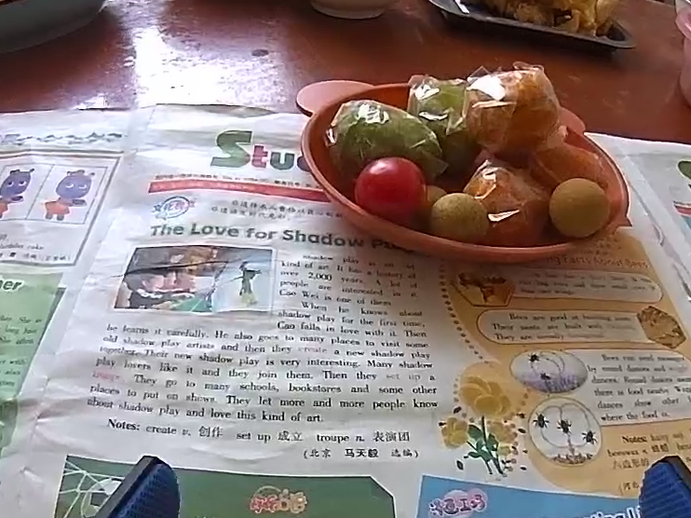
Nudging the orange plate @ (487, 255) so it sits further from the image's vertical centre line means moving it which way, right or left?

Right.

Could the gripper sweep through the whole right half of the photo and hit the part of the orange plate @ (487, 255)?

Yes.

